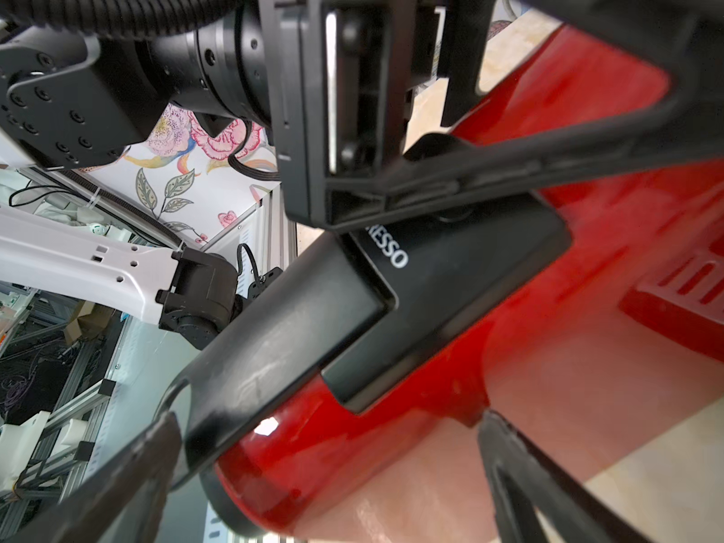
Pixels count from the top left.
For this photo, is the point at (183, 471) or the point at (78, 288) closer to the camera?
point at (183, 471)
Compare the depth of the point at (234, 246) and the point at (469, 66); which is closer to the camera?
point at (469, 66)
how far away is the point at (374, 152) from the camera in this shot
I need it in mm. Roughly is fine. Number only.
69
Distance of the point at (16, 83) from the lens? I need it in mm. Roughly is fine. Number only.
117
